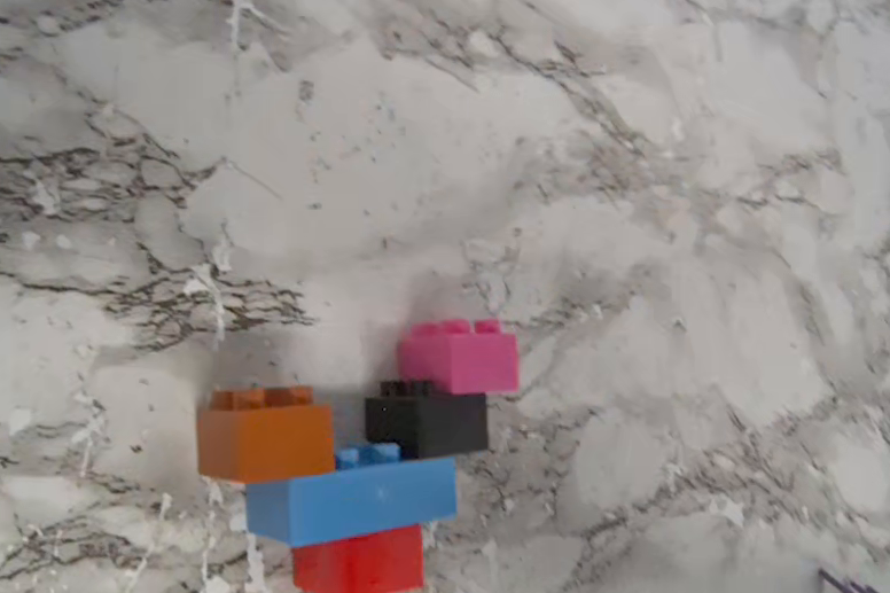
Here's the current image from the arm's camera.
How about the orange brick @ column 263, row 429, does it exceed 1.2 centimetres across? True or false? true
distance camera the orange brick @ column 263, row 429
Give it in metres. It's 0.223 metres away.
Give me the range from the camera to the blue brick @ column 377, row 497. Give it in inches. 9.6 inches.
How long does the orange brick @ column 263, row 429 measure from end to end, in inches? About 1.6 inches, I think.
